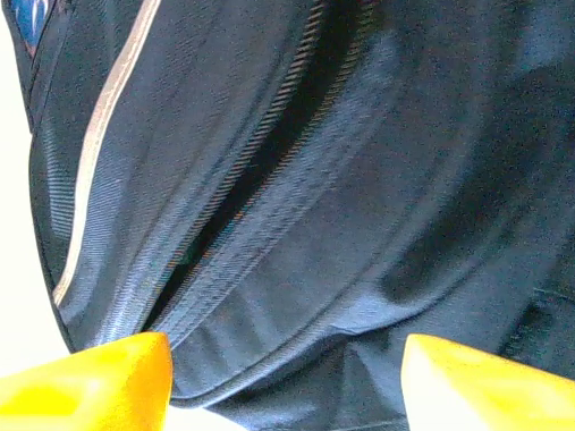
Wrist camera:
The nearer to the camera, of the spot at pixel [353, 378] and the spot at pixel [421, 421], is the spot at pixel [421, 421].
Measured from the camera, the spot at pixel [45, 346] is 0.564 m away.
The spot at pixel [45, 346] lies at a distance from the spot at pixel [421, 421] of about 0.596 m.
